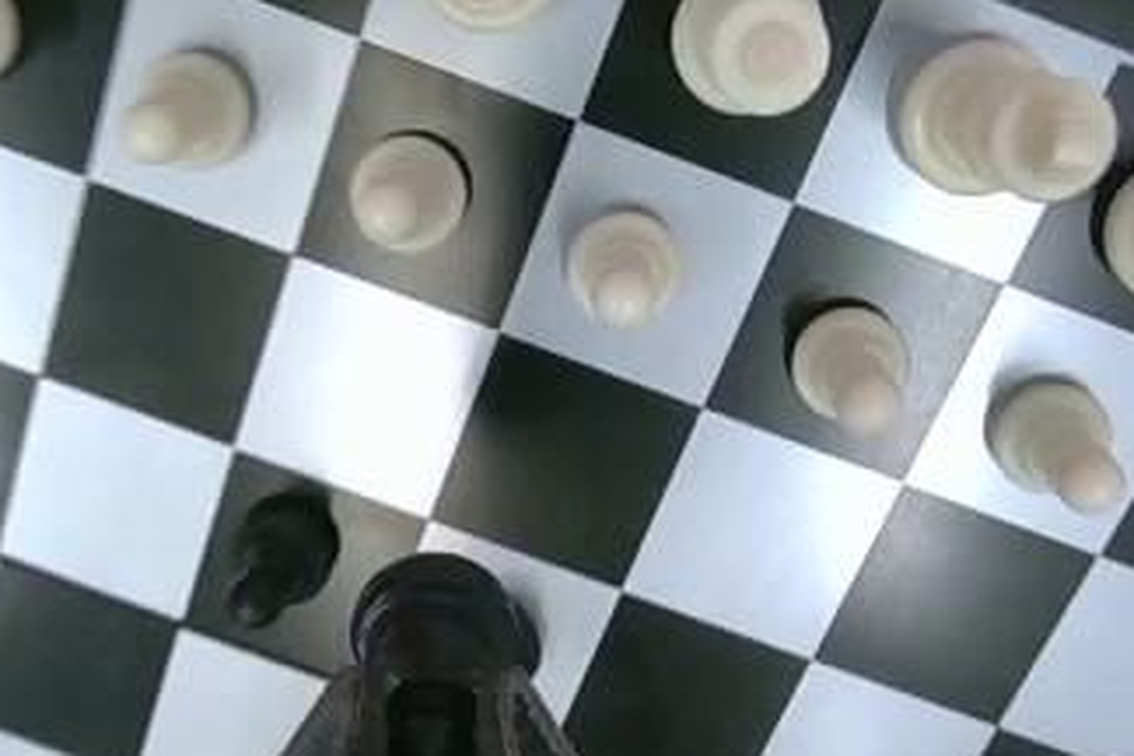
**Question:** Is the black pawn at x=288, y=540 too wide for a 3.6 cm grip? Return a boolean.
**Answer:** false

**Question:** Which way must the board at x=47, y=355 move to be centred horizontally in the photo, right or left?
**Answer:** right

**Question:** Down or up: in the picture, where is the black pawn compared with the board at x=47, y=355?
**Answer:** down

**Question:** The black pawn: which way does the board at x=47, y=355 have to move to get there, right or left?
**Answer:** right

